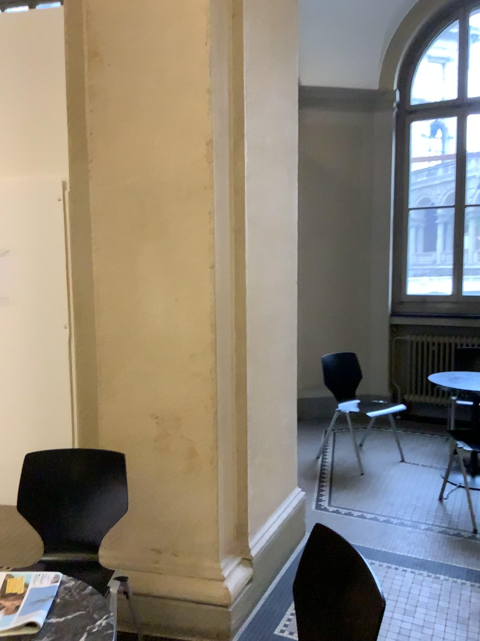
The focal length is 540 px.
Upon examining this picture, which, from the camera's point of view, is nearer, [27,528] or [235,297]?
[235,297]

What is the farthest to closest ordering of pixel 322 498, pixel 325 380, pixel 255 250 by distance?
pixel 325 380
pixel 322 498
pixel 255 250

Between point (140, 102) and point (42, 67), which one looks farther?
point (42, 67)

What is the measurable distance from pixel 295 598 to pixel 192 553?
3.15ft

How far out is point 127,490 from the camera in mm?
2350

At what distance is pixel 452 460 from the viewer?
345 cm

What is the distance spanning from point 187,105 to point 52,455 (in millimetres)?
1507

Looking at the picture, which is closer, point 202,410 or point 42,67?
point 202,410

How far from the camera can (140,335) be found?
7.47 feet

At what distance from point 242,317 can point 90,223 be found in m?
0.77

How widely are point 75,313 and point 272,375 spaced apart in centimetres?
100

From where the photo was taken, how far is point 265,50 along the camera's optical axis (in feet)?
8.16

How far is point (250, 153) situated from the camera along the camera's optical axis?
236 cm

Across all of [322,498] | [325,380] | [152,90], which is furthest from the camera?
[325,380]

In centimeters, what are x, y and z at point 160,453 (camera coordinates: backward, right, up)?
(-231, -35, -58)

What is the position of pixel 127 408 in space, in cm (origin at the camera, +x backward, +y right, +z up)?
(-233, -49, -39)

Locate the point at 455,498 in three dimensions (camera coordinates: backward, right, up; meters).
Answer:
(-3.47, 1.39, -1.16)

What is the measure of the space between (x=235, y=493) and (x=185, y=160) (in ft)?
4.79

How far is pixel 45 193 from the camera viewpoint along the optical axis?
3.31 meters

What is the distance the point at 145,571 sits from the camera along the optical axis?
233 cm

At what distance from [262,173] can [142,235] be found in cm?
66

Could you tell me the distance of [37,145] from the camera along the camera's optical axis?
3303mm

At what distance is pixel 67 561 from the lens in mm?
2031
